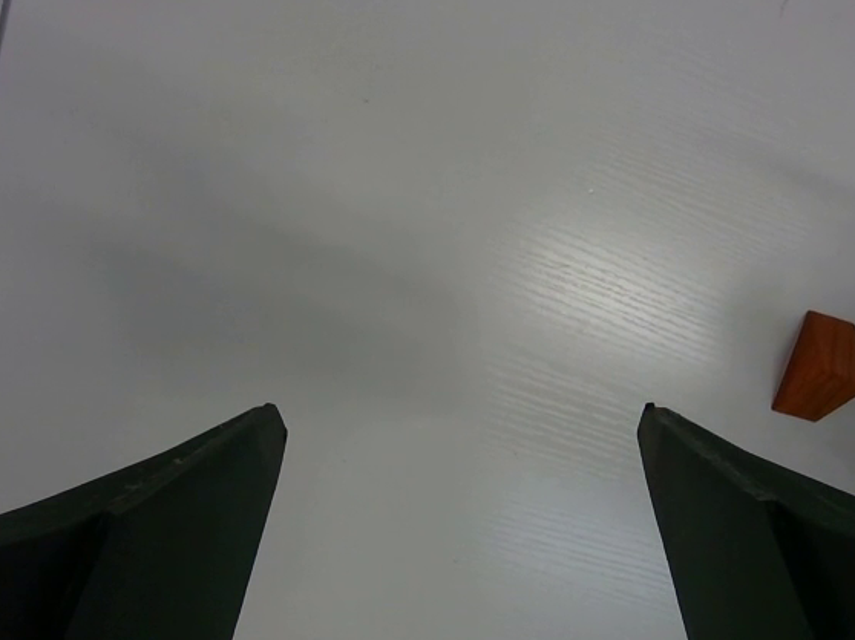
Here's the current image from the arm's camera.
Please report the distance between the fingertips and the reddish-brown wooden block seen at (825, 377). 23.9 centimeters.
